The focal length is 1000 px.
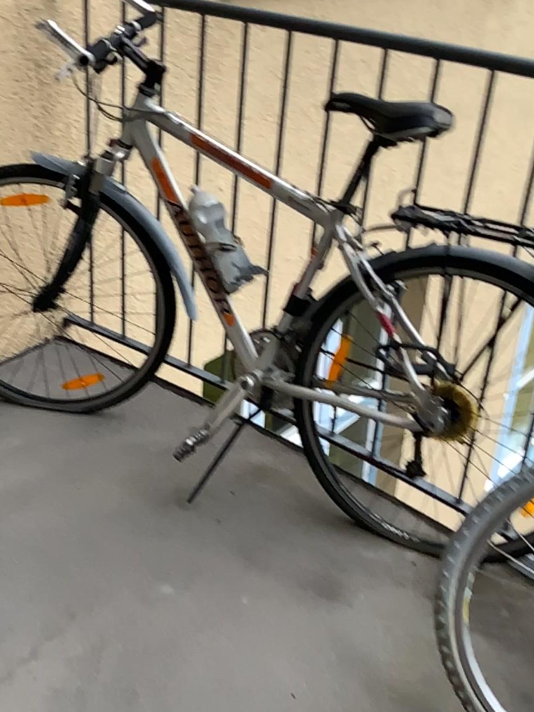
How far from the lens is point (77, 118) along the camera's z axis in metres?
2.86

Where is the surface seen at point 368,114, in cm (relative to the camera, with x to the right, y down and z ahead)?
(20, -49, 206)

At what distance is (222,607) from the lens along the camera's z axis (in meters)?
2.01

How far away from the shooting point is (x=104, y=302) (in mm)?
3152

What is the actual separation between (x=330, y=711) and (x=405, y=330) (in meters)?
0.83

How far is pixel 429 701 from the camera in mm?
1820

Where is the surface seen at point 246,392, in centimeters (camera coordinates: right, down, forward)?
(-5, 8, 233)

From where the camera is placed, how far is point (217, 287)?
2.33 meters

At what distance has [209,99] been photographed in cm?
315

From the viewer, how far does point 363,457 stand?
2334 millimetres

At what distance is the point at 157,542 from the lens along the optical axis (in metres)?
2.18

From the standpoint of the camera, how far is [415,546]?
7.39 ft

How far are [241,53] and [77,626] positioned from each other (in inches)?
52.1

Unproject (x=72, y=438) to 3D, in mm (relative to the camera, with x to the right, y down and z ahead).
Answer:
(-499, 212, 2531)

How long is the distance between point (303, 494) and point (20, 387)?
863 mm
